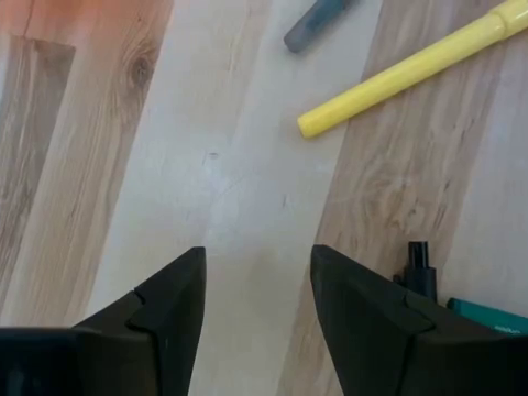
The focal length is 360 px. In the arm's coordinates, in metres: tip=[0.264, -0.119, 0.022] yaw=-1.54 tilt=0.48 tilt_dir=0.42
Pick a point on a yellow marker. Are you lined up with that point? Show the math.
Yellow marker: at (413, 66)
Where the gripper would land: (270, 256)
Error right in the image ≈ 0.054 m
Error up in the image ≈ 0.070 m
Image right, in the arm's axes = (cos(yaw), sin(yaw)) = (cos(-1.54), sin(-1.54)) = (0.031, -1.000)
Image up, in the arm's axes = (-sin(yaw), cos(yaw)) = (1.000, 0.031)
Move = error right * image right + error up * image up = 0.054 * (0.031, -1.000) + 0.070 * (1.000, 0.031) = (0.072, -0.052) m
Goal = tip + move = (0.264, -0.119) + (0.072, -0.052) = (0.336, -0.171) m
Distance to move = sqrt(0.072^2 + (-0.052)^2) = 0.089 m
Lined up (within 0.02 m)? 0.089 >= 0.02, so no
